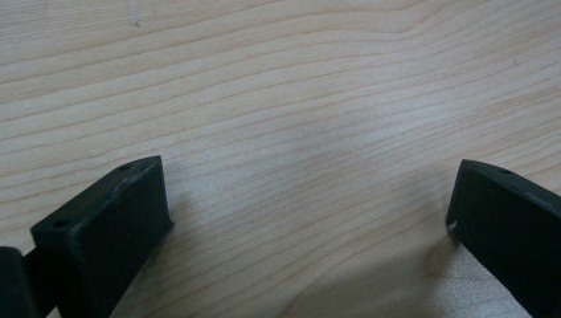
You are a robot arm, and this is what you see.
Need depth of the spot at pixel 60,36 from the camera. Roughly is fine.
Answer:
about 13 centimetres
camera distance: the spot at pixel 551,196 less than the spot at pixel 435,73? Write 1 for yes and 0 for no.
Answer:
1
is the spot at pixel 233,118 further away than 7 centimetres from cam
Write 1 for yes and 0 for no.
Answer:
1
